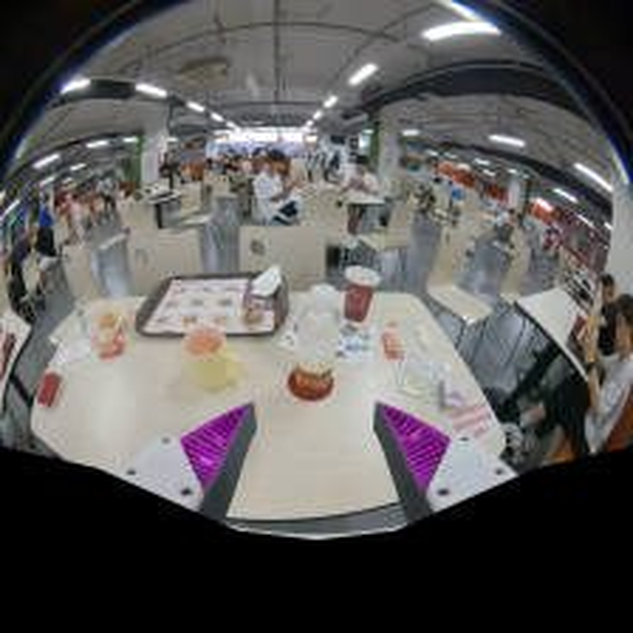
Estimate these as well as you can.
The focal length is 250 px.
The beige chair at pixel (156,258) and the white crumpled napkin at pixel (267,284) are 535 mm apart.
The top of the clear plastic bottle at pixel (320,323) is 209 mm above the table.
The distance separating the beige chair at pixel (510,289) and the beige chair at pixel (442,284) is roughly 802 mm.
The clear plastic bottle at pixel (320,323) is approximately 51 mm in width.
